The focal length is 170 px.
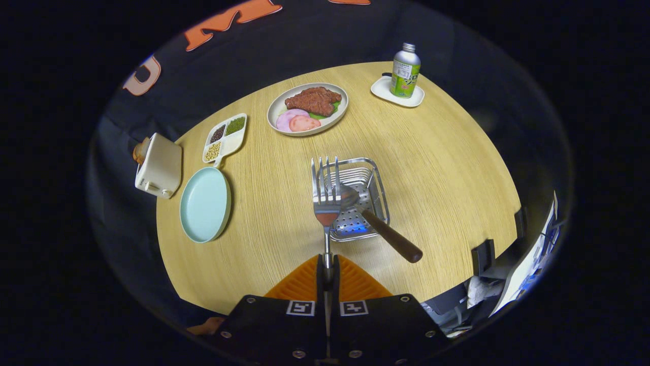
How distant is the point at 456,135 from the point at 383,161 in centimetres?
21.1

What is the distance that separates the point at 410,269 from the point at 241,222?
0.337 metres

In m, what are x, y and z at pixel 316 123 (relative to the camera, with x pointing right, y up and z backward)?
(-0.028, 0.163, -0.333)

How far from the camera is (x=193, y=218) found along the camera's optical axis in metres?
0.325

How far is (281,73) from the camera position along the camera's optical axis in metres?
0.438

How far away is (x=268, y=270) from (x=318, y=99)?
433mm

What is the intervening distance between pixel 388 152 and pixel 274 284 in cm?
36.4

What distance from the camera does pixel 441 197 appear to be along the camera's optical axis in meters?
0.252

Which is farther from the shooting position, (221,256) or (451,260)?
(221,256)

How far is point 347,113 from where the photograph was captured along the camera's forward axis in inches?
13.62

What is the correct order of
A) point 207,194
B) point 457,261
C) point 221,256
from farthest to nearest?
1. point 207,194
2. point 221,256
3. point 457,261

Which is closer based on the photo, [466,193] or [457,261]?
[457,261]

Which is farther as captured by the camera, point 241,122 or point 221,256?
point 241,122

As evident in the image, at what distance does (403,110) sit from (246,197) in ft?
1.403

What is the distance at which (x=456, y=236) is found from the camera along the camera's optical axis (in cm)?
22.4

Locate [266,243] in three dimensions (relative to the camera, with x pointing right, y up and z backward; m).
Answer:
(-0.118, -0.117, -0.285)

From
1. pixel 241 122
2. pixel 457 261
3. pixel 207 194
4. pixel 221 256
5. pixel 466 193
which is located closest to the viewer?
pixel 457 261

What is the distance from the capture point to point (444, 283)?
0.200 metres

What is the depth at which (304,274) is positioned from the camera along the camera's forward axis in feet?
0.338

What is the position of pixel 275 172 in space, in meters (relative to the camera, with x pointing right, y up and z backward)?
(-0.109, 0.041, -0.328)

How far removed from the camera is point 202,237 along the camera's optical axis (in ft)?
0.982

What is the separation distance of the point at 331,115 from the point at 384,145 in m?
0.143

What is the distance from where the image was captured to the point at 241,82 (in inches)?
16.71
